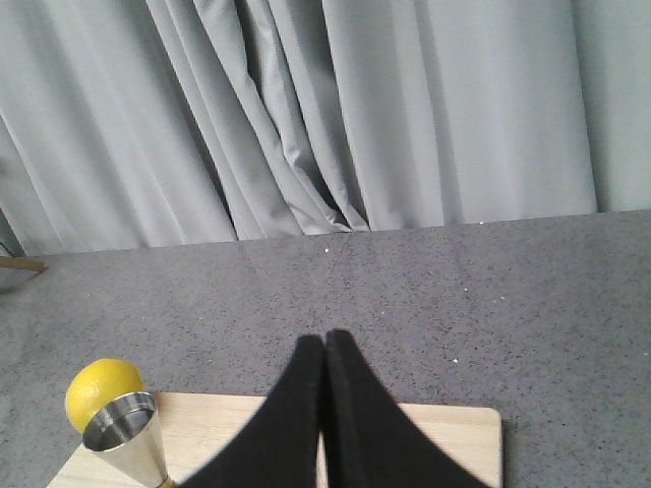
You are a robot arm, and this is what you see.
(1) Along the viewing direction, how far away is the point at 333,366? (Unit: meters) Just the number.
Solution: 0.096
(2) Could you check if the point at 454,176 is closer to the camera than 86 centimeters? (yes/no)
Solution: yes
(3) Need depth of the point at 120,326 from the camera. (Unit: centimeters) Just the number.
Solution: 68.2
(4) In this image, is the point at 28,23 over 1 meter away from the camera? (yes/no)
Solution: no
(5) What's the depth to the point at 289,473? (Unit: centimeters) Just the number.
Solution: 6.4
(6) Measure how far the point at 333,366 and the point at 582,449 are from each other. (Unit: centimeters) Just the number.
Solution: 34.6
